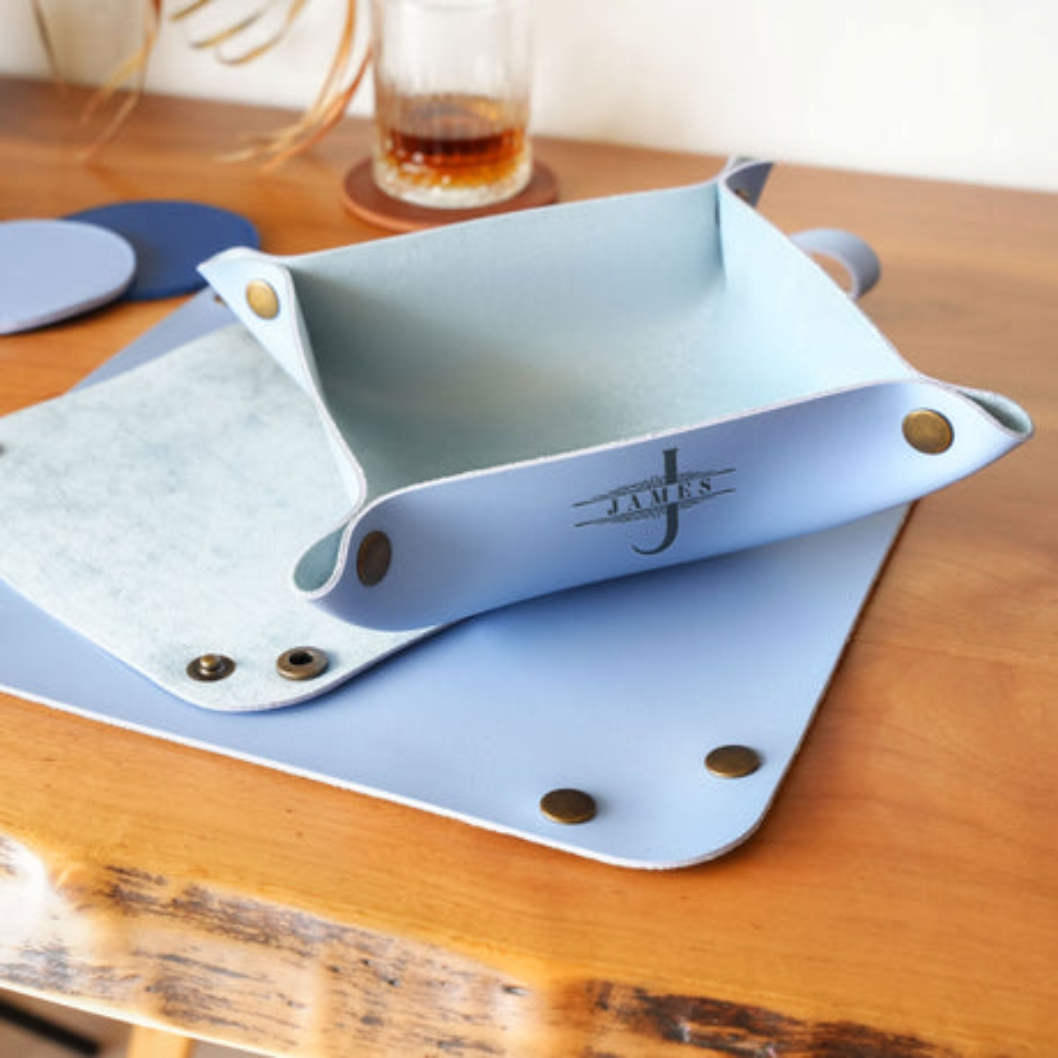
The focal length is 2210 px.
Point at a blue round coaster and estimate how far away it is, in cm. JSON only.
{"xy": [171, 240], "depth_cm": 100.5}
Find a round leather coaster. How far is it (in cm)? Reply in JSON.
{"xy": [426, 215], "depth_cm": 103.4}
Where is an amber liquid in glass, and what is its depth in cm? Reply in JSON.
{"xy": [451, 150], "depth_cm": 103.1}
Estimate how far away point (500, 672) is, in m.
0.76
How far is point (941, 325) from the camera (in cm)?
95.4
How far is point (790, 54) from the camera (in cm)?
108.8
